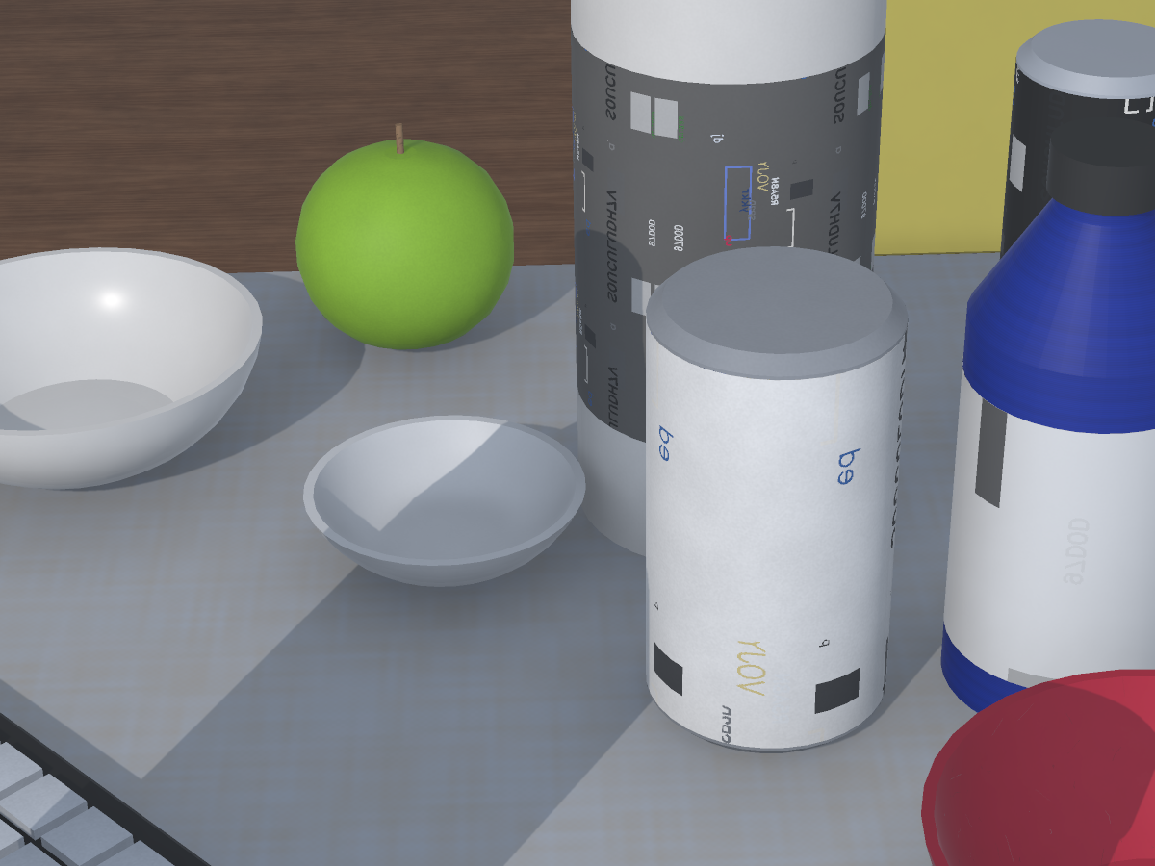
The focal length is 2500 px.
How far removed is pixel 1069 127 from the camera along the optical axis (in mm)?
624

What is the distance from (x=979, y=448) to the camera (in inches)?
25.41

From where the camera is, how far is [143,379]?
2.740 ft

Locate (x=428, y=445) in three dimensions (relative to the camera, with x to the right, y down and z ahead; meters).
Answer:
(-0.046, 0.004, 0.777)

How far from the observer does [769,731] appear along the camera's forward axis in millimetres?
658

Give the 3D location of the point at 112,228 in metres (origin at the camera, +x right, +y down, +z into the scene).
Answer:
(-0.498, -0.219, 2.677)

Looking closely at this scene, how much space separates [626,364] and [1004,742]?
0.17m

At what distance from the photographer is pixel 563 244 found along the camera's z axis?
2.63m

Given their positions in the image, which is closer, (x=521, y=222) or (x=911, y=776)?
(x=911, y=776)

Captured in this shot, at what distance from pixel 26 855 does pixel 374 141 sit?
2294 mm

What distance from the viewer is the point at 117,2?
10.660 ft

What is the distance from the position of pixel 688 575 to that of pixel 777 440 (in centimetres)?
5.1

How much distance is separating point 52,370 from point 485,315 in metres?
0.15

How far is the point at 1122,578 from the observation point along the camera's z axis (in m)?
0.65

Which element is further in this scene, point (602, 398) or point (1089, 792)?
point (602, 398)

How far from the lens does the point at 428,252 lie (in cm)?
81.9

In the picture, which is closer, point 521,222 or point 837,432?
point 837,432
